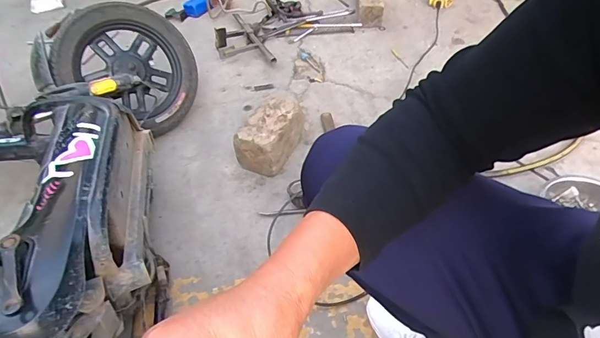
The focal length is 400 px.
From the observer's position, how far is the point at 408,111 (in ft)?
1.124

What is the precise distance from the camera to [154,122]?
1.049 meters

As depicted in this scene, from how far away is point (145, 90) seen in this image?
3.426 feet

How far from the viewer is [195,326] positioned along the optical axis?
0.206 m

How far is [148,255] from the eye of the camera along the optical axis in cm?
76.4

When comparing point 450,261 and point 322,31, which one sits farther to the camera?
point 322,31

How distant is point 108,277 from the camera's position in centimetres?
60.0

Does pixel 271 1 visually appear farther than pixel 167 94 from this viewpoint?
Yes

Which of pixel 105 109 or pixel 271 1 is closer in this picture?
pixel 105 109

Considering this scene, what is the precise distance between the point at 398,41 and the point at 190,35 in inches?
29.57

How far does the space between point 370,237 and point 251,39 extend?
1.197m

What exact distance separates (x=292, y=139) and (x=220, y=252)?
353 mm

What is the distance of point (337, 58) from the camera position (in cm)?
137.2

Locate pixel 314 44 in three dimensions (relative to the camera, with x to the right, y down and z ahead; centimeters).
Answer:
(5.0, -44.7, 143.2)

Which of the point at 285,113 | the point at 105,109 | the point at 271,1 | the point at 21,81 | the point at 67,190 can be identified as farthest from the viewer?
the point at 271,1

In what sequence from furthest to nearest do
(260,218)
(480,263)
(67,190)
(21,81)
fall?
(21,81), (260,218), (67,190), (480,263)

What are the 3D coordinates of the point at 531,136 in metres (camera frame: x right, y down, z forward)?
(0.176, -0.025, 0.304)

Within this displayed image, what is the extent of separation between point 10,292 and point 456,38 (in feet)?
4.861

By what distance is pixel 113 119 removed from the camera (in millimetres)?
735

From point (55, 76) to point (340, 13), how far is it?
1.041 meters

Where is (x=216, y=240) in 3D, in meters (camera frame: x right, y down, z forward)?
(-0.182, 0.156, 0.867)

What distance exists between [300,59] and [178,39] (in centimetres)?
46.0

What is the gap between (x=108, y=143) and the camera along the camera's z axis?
0.695 meters
